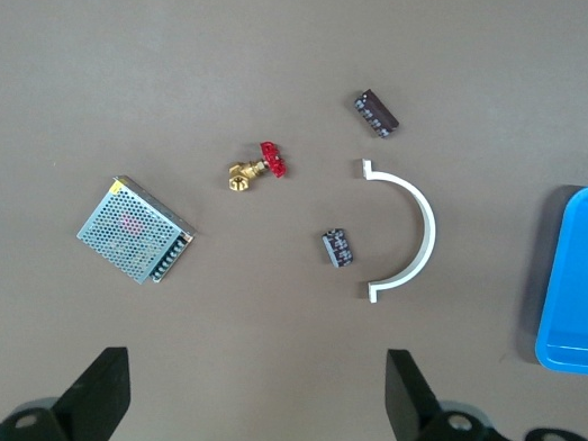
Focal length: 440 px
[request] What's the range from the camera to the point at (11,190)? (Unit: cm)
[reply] 60.4
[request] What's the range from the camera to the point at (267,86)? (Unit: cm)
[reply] 57.8
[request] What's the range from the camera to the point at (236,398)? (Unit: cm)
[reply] 66.5
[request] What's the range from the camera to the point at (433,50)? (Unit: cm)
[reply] 57.0
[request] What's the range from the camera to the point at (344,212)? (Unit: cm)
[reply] 61.1
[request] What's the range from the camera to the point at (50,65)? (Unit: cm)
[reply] 57.2
